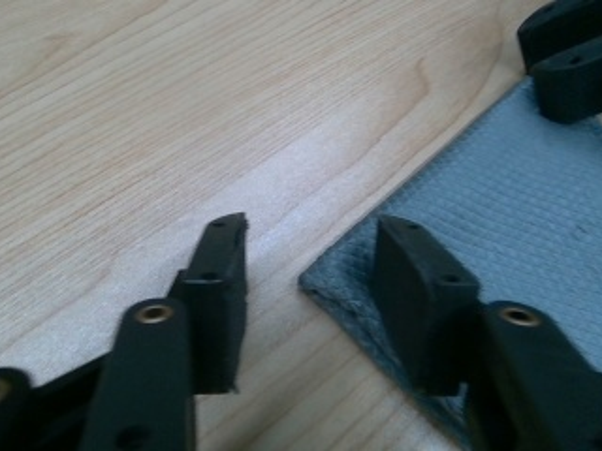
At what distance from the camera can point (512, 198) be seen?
122 millimetres

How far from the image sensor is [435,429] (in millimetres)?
99

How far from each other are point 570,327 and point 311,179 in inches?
3.02

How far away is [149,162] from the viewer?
126 millimetres

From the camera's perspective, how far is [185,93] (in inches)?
5.57

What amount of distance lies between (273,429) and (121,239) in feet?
0.21

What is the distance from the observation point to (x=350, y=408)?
0.10m

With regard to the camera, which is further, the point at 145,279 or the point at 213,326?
the point at 145,279

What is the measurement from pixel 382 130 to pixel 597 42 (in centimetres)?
6.9

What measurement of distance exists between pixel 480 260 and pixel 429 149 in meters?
0.05

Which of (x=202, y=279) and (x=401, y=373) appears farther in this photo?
(x=401, y=373)

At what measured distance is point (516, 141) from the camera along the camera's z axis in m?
0.14

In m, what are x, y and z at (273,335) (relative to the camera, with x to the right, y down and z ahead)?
(-0.007, 0.028, 0.105)

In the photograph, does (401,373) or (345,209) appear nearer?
(401,373)

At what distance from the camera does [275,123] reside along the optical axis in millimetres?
139

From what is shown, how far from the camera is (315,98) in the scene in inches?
5.77

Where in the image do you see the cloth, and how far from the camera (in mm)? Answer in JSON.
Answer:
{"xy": [550, 233], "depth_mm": 125}

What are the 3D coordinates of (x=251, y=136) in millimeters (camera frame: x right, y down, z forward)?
(-17, -30, 135)
